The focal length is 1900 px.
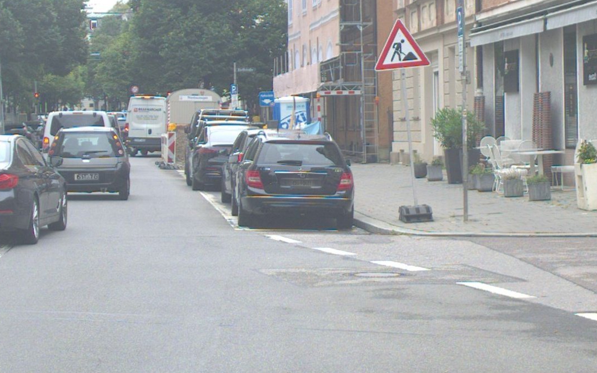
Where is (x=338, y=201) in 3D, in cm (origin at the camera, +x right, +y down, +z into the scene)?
(59, 22, 2838)

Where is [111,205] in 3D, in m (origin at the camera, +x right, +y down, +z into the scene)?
(-3.43, 0.34, 34.87)

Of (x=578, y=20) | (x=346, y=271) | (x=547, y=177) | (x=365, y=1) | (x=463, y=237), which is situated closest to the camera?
(x=346, y=271)

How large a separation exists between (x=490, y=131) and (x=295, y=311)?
23.7m

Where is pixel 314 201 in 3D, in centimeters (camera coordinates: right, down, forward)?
(23, 21, 2827)

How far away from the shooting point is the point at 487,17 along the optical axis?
4622cm

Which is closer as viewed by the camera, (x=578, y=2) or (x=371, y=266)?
(x=371, y=266)

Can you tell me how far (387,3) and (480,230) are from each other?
136ft

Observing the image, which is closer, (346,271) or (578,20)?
(346,271)

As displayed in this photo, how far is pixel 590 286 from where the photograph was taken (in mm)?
18061

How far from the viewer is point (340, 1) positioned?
222 feet

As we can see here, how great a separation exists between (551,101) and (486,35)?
6.49 metres

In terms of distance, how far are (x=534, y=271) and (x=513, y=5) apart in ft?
81.8

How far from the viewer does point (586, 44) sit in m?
37.1

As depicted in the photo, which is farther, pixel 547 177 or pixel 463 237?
pixel 547 177

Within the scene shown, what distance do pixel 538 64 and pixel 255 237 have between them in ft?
54.4

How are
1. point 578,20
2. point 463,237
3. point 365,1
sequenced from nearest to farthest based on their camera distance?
point 463,237 < point 578,20 < point 365,1

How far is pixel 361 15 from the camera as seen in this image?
73.2 meters

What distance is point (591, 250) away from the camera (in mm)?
22328

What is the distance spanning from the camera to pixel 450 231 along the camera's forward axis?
26.7 m

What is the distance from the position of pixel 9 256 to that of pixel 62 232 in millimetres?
4651

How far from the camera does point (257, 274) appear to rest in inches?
764

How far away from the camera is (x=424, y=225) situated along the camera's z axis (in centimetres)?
2773
